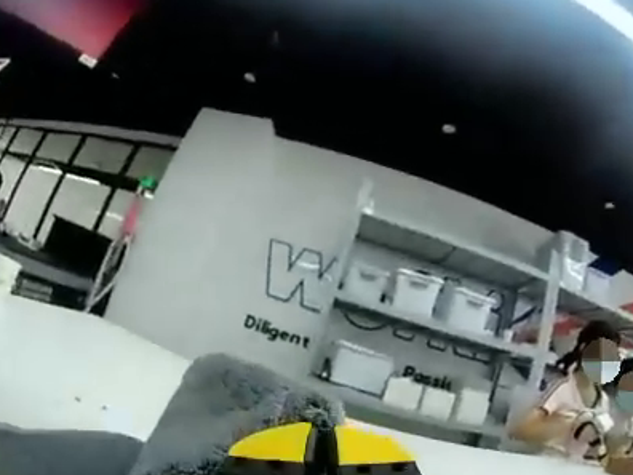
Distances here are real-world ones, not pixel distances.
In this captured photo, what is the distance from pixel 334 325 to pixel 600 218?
274.6cm

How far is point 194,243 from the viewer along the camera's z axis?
104.66 inches

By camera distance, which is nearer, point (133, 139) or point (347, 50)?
point (347, 50)

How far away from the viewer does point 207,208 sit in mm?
2745

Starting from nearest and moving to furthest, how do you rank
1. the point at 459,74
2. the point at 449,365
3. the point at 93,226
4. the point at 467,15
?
the point at 467,15 < the point at 459,74 < the point at 449,365 < the point at 93,226

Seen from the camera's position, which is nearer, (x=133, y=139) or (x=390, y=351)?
(x=390, y=351)

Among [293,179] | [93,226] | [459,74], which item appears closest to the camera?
[459,74]

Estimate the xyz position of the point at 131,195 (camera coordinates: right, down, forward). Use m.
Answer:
(-2.084, -0.514, 3.421)

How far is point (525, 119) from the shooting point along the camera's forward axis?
6.693 ft

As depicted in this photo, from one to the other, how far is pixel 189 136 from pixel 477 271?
9.062ft

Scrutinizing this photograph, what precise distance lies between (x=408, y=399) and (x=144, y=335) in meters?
2.074

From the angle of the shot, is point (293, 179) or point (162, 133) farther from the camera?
point (162, 133)

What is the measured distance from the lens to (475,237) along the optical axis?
275.1 cm

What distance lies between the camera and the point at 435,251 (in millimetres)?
2405

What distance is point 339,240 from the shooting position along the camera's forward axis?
2.756m

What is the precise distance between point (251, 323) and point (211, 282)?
46.8cm

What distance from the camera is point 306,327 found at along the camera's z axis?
252.7 centimetres

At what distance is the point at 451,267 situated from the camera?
2.624 metres

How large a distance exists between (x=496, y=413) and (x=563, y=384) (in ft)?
5.080

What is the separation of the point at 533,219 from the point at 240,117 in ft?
9.865

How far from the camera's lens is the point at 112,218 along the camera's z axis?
3.330m

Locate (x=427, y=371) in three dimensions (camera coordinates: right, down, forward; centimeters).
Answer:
(88.3, 104.1, 241.2)

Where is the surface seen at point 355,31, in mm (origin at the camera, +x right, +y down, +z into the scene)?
(267, -1420, 1997)
